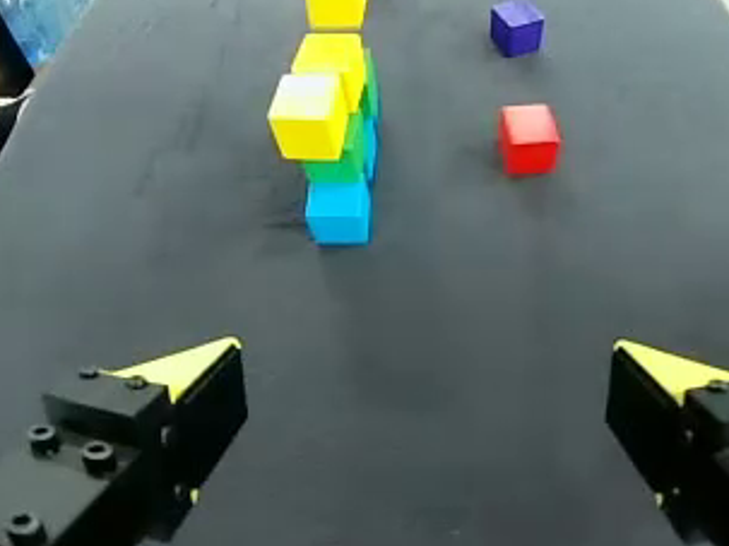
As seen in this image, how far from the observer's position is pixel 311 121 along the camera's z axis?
0.730ft

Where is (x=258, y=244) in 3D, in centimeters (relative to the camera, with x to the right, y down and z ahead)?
(-6.4, -1.6, 30.1)

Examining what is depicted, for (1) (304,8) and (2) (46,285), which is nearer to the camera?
(2) (46,285)

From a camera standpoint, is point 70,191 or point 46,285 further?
point 70,191

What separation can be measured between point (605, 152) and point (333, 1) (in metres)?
0.197

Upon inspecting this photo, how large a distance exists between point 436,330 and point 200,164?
0.196m

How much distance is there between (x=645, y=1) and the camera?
0.359m

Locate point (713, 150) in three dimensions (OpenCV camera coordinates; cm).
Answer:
(24.1, -7.5, 28.3)

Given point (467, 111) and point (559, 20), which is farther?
point (559, 20)

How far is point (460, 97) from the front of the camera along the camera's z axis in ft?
1.087

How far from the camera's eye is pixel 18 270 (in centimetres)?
31.6

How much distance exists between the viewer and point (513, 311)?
26.2 cm

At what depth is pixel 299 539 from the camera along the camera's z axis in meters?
0.225

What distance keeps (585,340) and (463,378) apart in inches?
2.66

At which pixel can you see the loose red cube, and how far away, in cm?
[528,138], 27.2 cm

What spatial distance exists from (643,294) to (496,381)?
96mm

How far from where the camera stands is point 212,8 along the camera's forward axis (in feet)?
1.388

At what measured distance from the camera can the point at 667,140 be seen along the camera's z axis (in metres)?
0.293
